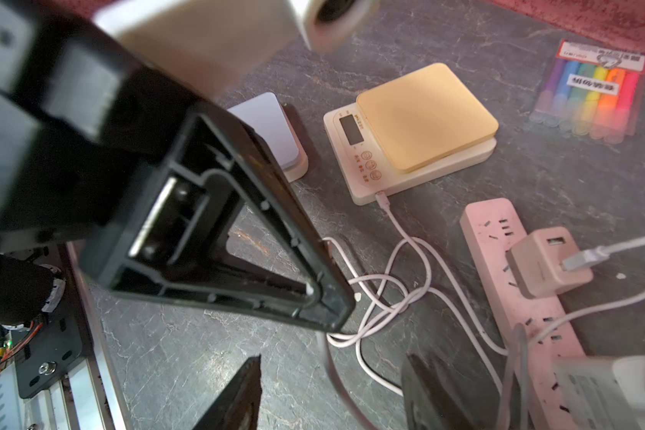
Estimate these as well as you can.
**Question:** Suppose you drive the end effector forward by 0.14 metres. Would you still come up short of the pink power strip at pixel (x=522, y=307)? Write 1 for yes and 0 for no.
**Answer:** 0

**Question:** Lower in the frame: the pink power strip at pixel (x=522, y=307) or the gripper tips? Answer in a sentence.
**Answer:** The gripper tips are lower in the frame.

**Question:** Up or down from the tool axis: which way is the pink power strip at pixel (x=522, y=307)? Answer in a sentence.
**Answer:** It's down in the gripper's frame.

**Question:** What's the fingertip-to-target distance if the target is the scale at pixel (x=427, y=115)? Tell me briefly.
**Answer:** Estimated at 0.295 metres.

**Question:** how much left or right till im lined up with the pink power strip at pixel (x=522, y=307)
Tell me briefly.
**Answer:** Approximately 0.159 metres to the right.

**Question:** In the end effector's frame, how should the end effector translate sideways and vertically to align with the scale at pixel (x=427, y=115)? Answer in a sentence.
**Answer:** The gripper should go 0.115 metres to the right and 0.060 metres up.

